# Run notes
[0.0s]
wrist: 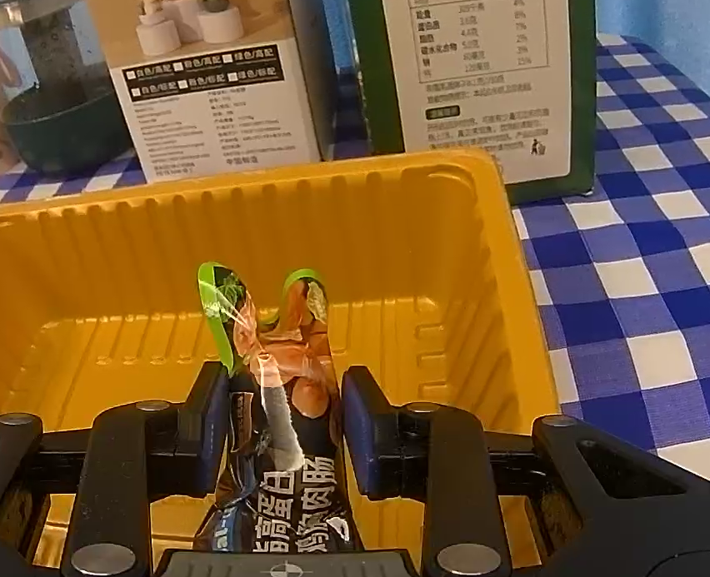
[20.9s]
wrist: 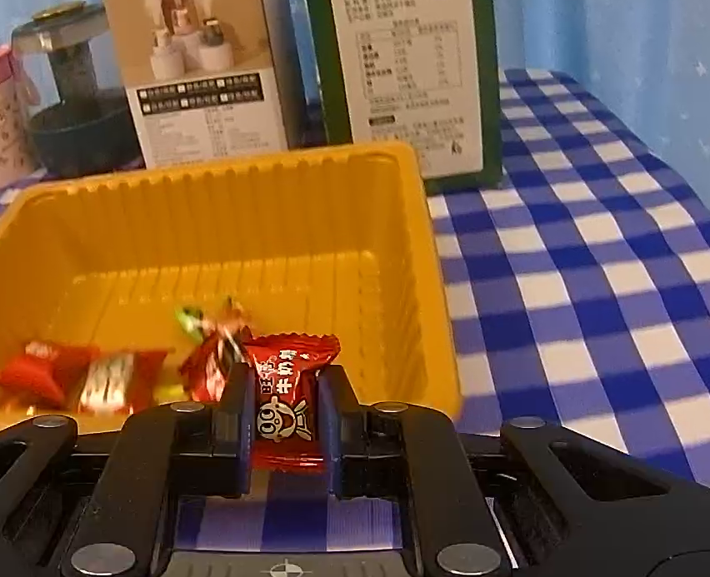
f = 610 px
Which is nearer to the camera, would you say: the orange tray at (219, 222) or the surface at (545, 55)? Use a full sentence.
Of the surface at (545, 55) and the orange tray at (219, 222), the one nearer the lens is the orange tray at (219, 222).
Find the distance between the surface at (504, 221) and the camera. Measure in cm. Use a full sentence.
The camera sees the surface at (504, 221) at a depth of 42.2 centimetres.
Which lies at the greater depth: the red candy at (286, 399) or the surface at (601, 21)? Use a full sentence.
From the camera's viewpoint, the farther of the red candy at (286, 399) and the surface at (601, 21) is the surface at (601, 21).
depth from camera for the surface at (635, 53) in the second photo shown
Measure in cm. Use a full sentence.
Relative to the camera, the surface at (635, 53) in the second photo shown sits at a depth of 67.0 centimetres.
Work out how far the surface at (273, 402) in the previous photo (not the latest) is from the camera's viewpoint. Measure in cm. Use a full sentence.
The distance from the camera to the surface at (273, 402) in the previous photo (not the latest) is 13.1 centimetres.
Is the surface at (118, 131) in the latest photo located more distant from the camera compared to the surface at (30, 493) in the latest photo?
yes
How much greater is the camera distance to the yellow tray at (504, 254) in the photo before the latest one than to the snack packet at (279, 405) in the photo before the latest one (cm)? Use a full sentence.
Depth-wise, the yellow tray at (504, 254) in the photo before the latest one exceeds the snack packet at (279, 405) in the photo before the latest one by 8.8 centimetres.
